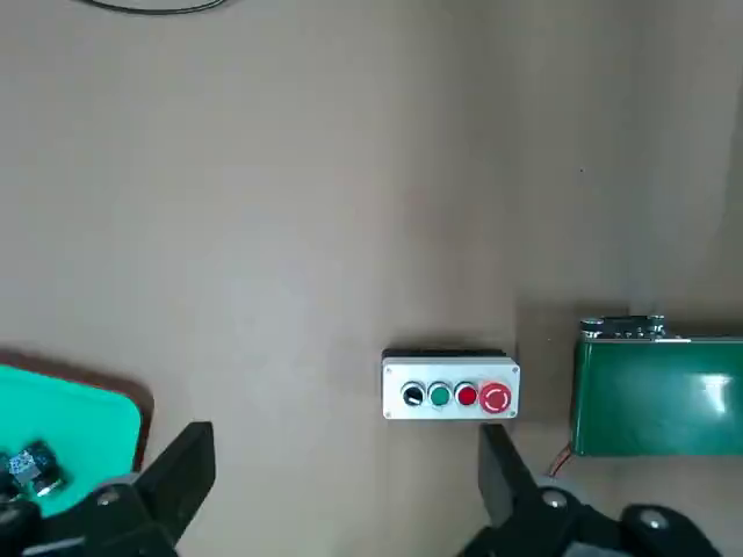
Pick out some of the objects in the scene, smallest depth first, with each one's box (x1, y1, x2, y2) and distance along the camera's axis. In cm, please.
1. green metal box: [571, 334, 743, 456]; 57.0 cm
2. small black metal part: [6, 441, 64, 497]; 60.7 cm
3. green tray: [0, 364, 143, 516]; 62.4 cm

